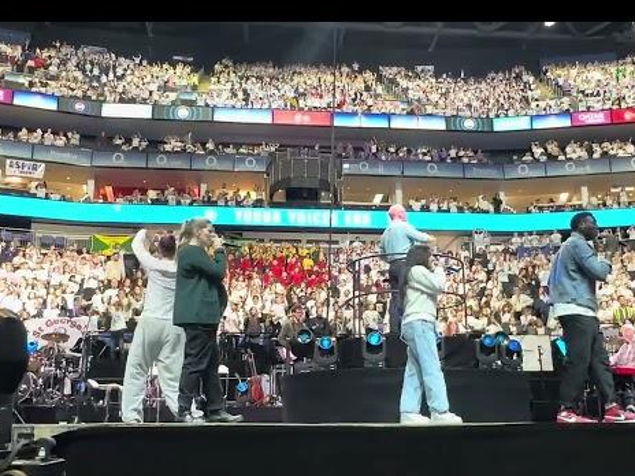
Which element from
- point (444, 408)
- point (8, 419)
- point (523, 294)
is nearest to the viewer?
point (8, 419)

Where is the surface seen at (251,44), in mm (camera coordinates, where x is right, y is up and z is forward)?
(-2871, 8399, 30389)

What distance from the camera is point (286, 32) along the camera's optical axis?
30010 mm

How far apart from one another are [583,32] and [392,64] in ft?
27.3

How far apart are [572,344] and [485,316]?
670 cm

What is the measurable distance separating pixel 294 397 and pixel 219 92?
22.3 meters

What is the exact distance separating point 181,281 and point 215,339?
1.63 ft

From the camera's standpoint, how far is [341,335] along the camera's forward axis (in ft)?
23.4

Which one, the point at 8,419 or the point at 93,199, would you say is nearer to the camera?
the point at 8,419

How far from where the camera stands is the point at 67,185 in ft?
87.2

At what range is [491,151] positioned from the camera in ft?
92.1

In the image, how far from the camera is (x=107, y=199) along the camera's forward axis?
24060mm

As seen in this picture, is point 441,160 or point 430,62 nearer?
point 441,160

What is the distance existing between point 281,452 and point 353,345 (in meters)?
2.93

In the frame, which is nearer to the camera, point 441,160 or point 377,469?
point 377,469

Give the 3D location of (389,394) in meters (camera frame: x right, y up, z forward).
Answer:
(0.60, -1.32, 5.72)

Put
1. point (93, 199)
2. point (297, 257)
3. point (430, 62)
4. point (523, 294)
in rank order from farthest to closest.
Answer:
1. point (430, 62)
2. point (93, 199)
3. point (297, 257)
4. point (523, 294)

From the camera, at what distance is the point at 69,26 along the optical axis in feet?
95.7

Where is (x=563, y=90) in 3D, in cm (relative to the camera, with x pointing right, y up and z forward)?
(993, 594, 2773)

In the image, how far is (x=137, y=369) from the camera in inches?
202

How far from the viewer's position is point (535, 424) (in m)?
3.70

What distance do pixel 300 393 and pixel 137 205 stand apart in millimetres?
18274

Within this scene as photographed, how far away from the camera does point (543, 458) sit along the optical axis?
12.1 feet
